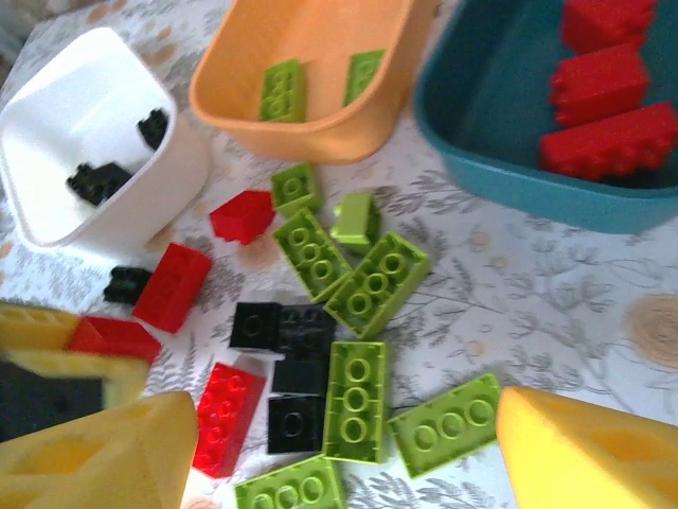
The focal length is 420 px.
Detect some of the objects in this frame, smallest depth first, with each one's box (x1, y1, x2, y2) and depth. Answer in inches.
1. red toy brick: [67, 315, 161, 365], 8.0 in
2. red toy brick: [540, 103, 678, 180], 8.6 in
3. green toy brick: [388, 373, 501, 478], 8.6 in
4. green toy brick: [323, 341, 390, 464], 9.0 in
5. green toy brick: [234, 456, 346, 509], 9.1 in
6. red toy brick: [550, 45, 650, 127], 9.2 in
7. black toy brick: [267, 397, 325, 455], 9.3 in
8. green toy brick: [324, 232, 431, 340], 10.0 in
9. red toy brick: [193, 363, 265, 478], 10.2 in
10. green toy brick: [331, 193, 381, 256], 10.2 in
11. red toy brick: [561, 0, 657, 54], 10.3 in
12. green toy brick: [273, 209, 351, 302], 10.7 in
13. red toy brick: [210, 190, 274, 245], 11.5 in
14. teal plastic container: [415, 0, 678, 233], 11.6 in
15. red toy brick: [132, 243, 213, 333], 12.1 in
16. green toy brick: [271, 162, 324, 218], 12.3 in
17. green toy brick: [343, 50, 385, 106], 13.2 in
18. green toy brick: [260, 59, 306, 123], 13.4 in
19. orange plastic container: [190, 0, 439, 164], 14.3 in
20. white plastic container: [0, 29, 210, 262], 18.2 in

